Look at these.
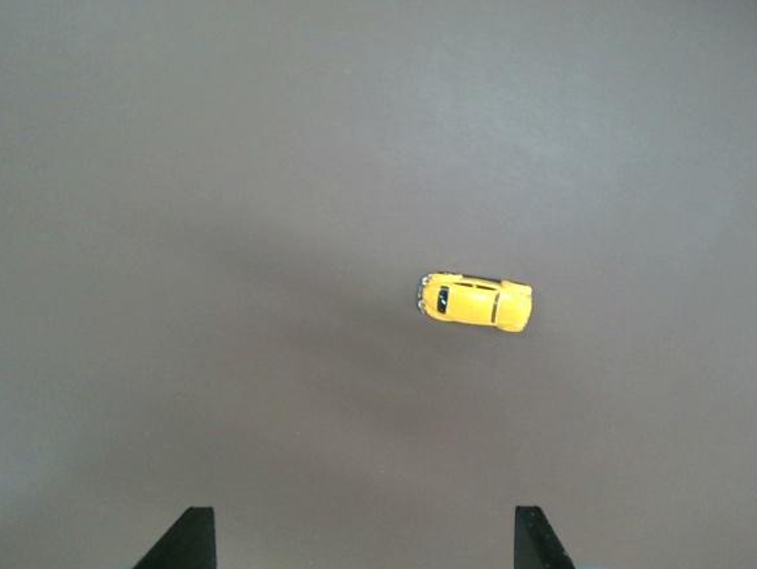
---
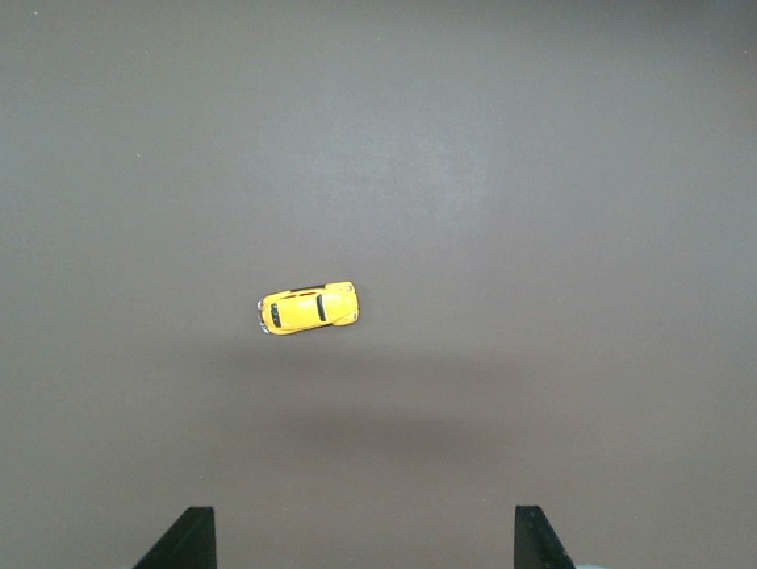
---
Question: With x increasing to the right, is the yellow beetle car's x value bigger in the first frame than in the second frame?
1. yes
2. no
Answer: 1. yes

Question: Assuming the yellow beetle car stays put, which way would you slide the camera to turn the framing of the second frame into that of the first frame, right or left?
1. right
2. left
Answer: 2. left

